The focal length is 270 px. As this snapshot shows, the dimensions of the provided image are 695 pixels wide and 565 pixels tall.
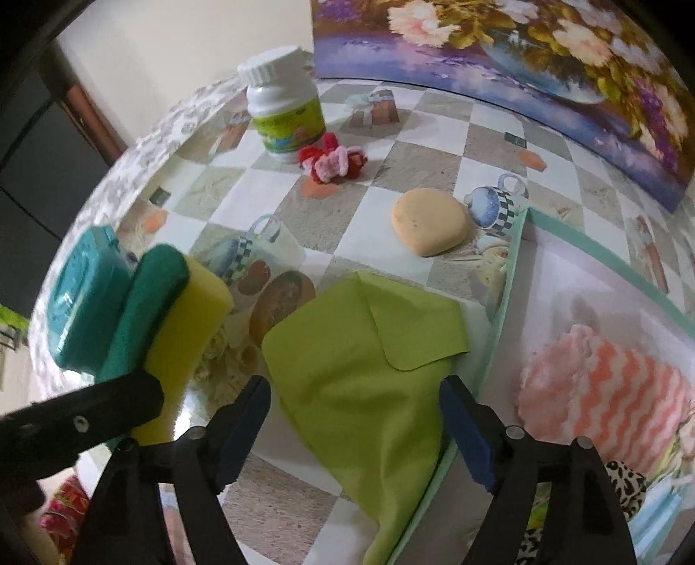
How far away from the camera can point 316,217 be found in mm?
182

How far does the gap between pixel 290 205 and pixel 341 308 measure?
0.10 metres

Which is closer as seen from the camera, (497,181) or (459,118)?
(497,181)

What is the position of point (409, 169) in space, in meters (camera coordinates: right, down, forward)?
(0.046, -0.109, 0.190)

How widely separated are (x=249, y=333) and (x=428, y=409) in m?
0.11

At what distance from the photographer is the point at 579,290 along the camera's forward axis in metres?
0.14

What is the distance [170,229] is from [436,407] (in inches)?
10.23

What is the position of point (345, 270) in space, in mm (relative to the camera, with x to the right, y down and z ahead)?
(-4, -22, 164)

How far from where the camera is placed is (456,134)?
20.2cm

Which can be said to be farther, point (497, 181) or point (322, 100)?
point (322, 100)

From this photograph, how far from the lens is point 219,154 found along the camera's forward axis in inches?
9.18

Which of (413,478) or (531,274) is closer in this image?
(413,478)

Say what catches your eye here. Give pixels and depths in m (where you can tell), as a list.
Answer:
- fuzzy pouch [603, 391]
- cloth [365, 370]: 0.133 m
- bottle [282, 113]: 0.157 m
- knitted scrunchie [334, 163]: 0.172 m

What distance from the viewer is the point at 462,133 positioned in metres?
0.20

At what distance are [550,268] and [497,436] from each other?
0.436ft

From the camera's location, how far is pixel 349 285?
0.502ft

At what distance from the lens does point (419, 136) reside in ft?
0.67

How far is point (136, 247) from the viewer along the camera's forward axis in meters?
0.20
